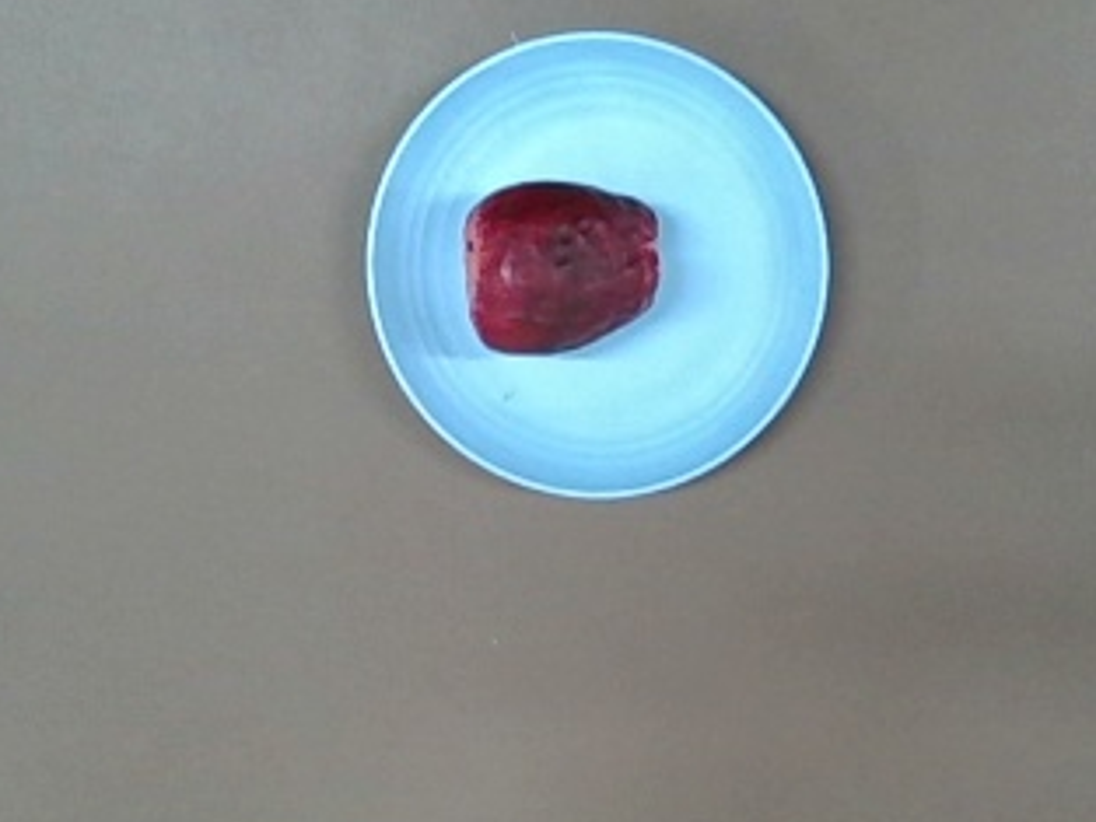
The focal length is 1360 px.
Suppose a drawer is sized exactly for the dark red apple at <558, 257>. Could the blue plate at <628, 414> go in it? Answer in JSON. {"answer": "no"}
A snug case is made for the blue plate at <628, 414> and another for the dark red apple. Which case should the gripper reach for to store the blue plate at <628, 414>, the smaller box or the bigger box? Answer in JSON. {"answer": "the bigger box"}
